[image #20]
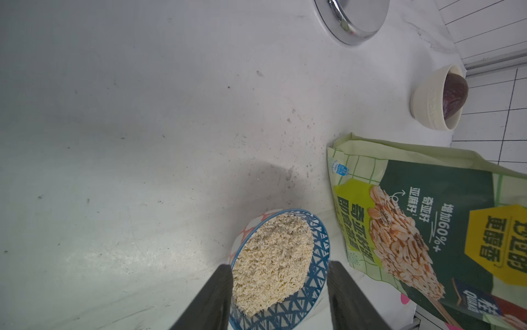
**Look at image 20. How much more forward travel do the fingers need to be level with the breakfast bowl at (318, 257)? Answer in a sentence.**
I'd say 3.2 in.

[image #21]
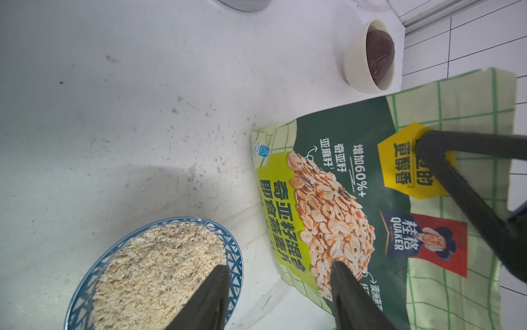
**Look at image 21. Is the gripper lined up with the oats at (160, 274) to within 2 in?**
No.

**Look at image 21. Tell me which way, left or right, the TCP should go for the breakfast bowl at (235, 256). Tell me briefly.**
Left, I think.

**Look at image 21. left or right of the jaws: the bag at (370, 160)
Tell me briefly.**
Right, no doubt.

